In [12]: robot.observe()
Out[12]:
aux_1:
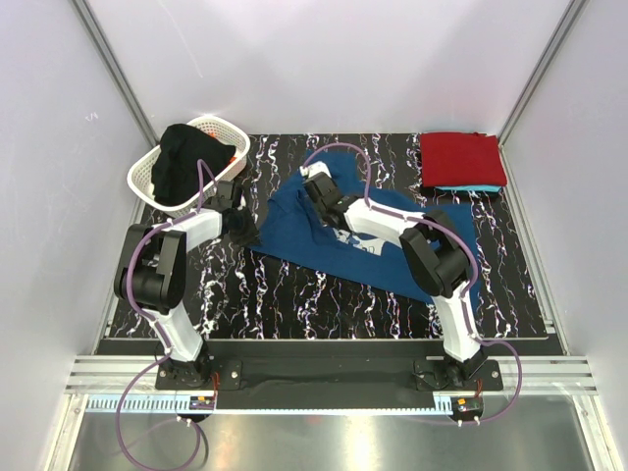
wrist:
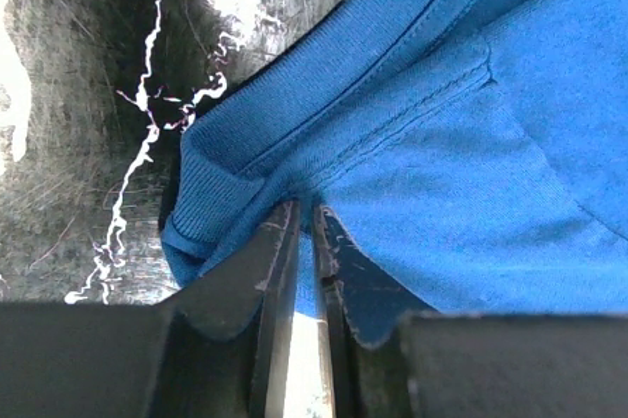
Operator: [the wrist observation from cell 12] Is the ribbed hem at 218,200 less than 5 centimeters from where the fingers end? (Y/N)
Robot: Y
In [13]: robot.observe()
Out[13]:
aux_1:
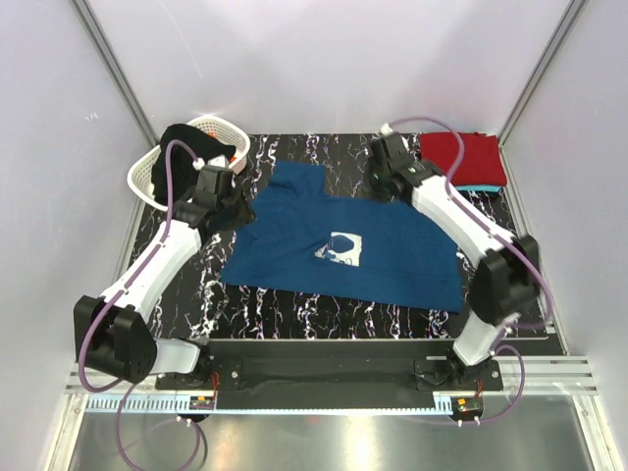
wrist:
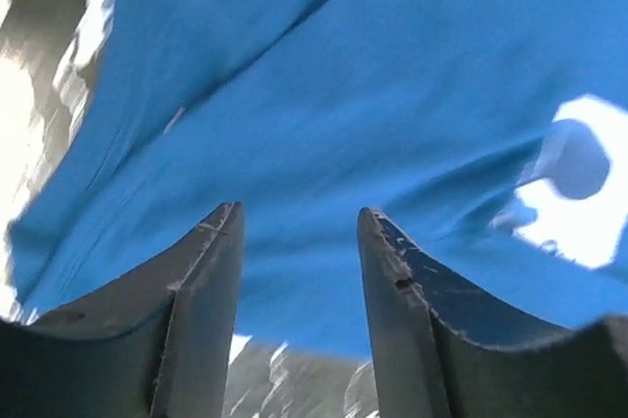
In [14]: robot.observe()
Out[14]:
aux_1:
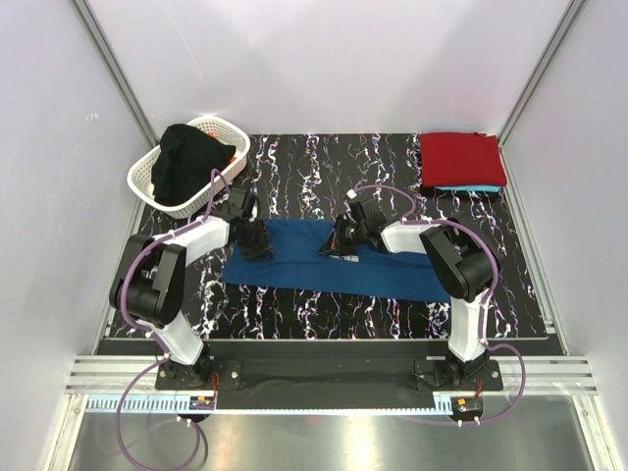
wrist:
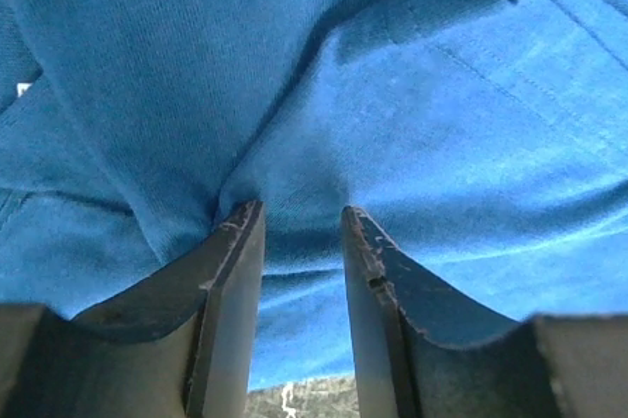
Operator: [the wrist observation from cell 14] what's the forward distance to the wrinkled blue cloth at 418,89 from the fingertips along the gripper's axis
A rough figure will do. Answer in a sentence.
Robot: The axial distance from the jaws to the wrinkled blue cloth at 418,89 is 2 centimeters.
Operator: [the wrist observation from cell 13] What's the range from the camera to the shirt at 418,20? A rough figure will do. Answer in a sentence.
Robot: The distance from the camera to the shirt at 418,20 is 31 centimeters.
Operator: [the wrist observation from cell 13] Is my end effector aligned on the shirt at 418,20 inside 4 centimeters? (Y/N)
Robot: N
